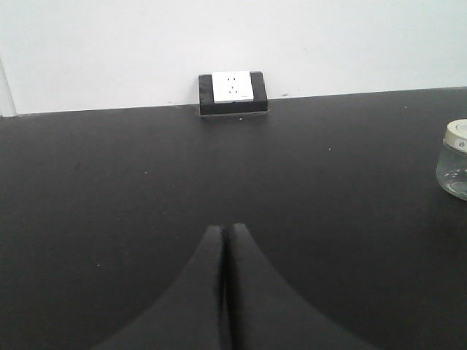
**Question:** Lateral offset direction of the glassware at (x=456, y=160) relative to the TCP: left or right?
**Answer:** right

**Question:** The glassware at (x=456, y=160): how far in front of the fingers, along the direction the hand points, in mm? Digits only.
**Answer:** 281

